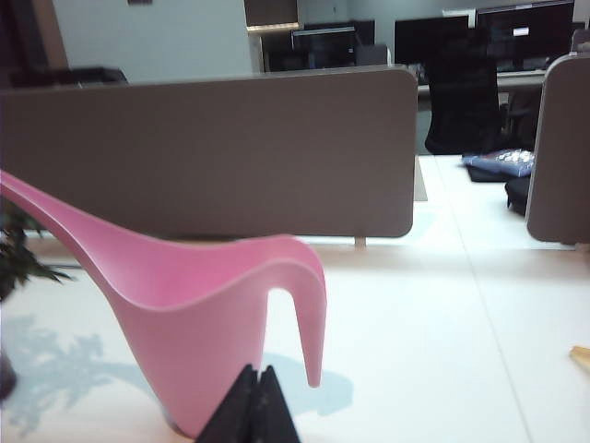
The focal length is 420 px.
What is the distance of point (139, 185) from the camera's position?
35.56 inches

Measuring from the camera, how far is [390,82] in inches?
28.32

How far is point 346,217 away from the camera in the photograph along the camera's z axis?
0.84 m

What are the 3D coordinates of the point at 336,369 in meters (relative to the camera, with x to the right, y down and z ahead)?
(0.047, 0.192, 0.539)

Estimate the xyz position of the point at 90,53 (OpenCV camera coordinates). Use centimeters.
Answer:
(-110.5, -87.6, 222.2)

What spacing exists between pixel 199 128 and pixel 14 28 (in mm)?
1637

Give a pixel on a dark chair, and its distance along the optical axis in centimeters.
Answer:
(461, 93), 275.1 centimeters

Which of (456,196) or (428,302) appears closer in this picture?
(428,302)

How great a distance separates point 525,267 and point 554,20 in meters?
3.81

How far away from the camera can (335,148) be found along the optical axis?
784mm

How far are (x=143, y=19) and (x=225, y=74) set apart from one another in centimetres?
52.1

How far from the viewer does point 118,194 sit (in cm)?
92.3

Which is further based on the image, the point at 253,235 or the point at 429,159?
the point at 429,159

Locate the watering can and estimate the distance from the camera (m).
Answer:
(197,333), 0.374 m

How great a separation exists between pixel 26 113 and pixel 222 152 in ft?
1.42

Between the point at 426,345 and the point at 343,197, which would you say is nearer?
the point at 426,345

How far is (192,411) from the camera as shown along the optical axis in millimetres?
429

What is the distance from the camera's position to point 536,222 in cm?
77.0

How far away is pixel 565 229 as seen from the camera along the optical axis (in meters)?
0.76
